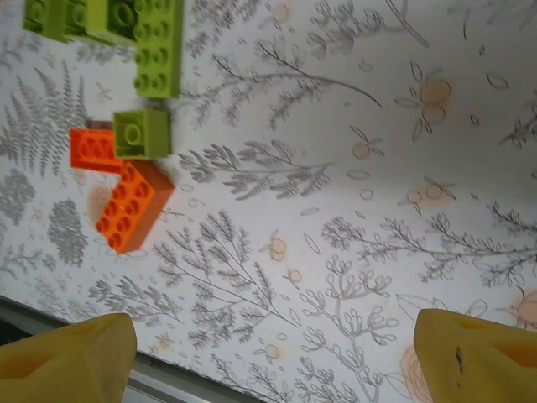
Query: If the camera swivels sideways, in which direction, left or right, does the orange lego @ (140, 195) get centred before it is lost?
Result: Left.
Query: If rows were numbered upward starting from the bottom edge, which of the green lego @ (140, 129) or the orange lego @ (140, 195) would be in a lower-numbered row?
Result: The orange lego.
